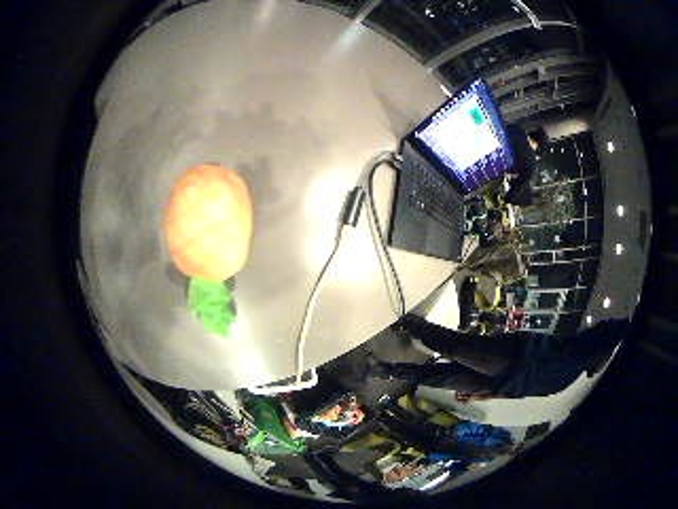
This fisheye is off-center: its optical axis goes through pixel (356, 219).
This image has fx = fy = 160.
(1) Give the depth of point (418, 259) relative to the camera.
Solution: roughly 34.6 centimetres
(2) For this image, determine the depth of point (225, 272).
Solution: roughly 10.3 centimetres
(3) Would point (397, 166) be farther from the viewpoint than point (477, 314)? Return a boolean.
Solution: false
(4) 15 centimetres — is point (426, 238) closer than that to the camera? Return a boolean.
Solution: false
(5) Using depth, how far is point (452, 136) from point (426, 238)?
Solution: roughly 25.6 centimetres
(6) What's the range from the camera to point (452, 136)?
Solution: roughly 33.3 centimetres
